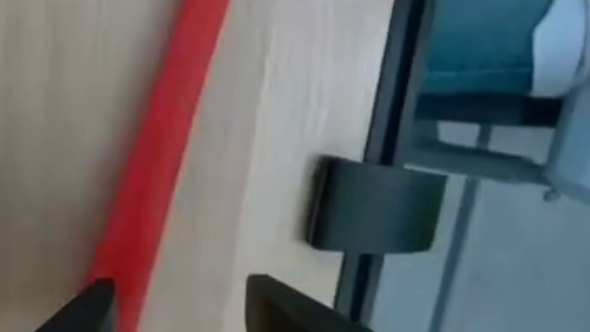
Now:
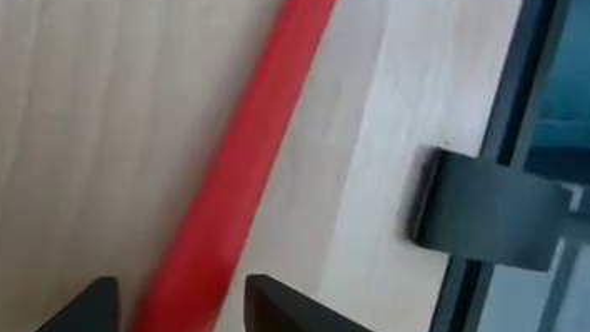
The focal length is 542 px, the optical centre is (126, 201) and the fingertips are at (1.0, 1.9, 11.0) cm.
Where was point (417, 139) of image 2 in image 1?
[307, 147]
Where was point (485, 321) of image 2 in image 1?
[378, 308]
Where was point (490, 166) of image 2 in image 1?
[374, 169]
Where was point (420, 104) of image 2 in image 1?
[308, 112]
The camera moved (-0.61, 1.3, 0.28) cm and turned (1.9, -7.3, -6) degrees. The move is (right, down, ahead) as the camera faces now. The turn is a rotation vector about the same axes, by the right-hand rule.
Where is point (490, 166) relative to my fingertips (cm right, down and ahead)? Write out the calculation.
Same point in image 1: (374, 169)
Lens distortion: small
Without the rotation = (374, 169) rotated by (-1.9, 7.3, 6) degrees = (464, 217)
Shift in y = 217 - 166 = 51 px
Pixels from centre = 217 - 201 = 16 px
Depth = (focal length * move down - pixels from centre * move ahead) / shift = (542 * 1.3 - 16 * 0.28) / 51 = (704.6 - 4.48) / 51 = 700.12 / 51 = 13.7 cm
Right of the camera = (x - centre x) * depth / focal length = (490 - 126) * 13.7 / 542 = 9.2 cm
Down from the camera = (y - centre y) * depth / focal length = (166 - 201) * 13.7 / 542 = -0.9 cm
Offset = (right, down, depth) - fingertips = (9.2, -0.9, 13.7) - (1.0, 1.9, 11.0) = (8.2, -2.8, 2.7) cm
Between the fingers? no
